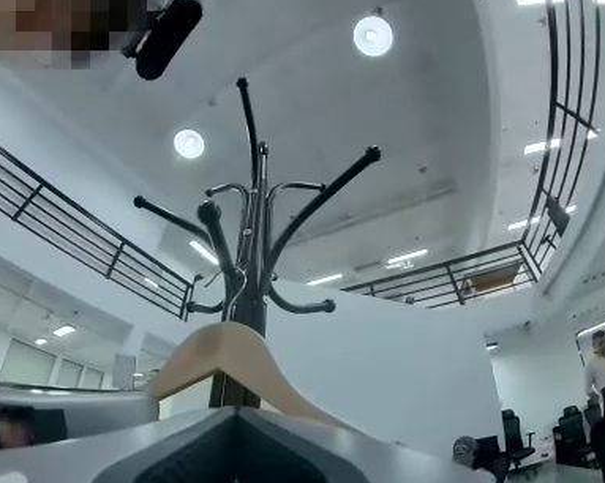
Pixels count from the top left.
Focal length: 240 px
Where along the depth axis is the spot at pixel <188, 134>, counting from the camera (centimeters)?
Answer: 332.0 cm, roughly.
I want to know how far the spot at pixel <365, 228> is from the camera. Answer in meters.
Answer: It's 6.155 m away.
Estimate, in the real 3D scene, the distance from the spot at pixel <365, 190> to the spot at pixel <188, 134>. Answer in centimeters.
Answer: Straight line: 377.9 cm.
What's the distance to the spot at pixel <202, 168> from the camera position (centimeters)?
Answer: The spot at pixel <202, 168> sits about 465.4 cm away.
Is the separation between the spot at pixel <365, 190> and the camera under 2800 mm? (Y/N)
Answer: N
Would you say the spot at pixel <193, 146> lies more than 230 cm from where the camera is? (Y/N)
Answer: Y
